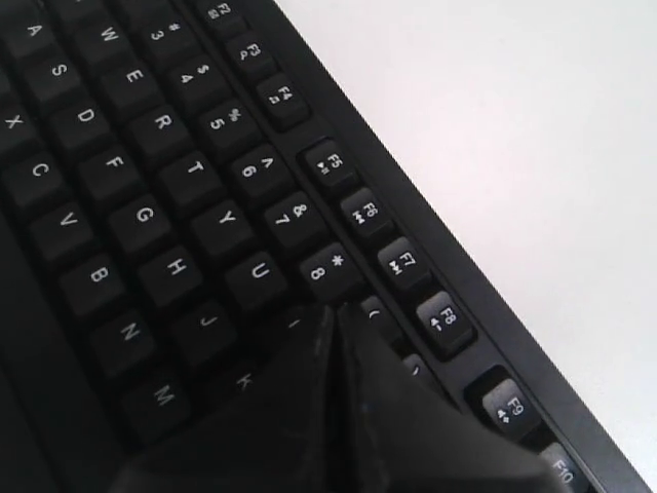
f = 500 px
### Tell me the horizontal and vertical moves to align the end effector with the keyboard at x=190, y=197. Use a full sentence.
To face the keyboard head-on, the hand should translate 4.2 centimeters to the left and 2.9 centimeters up.

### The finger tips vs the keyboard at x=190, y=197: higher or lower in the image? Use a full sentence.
In the image, the finger tips appear lower than the keyboard at x=190, y=197.

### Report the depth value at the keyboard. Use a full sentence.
The keyboard lies at roughly 15.0 centimeters from the camera.

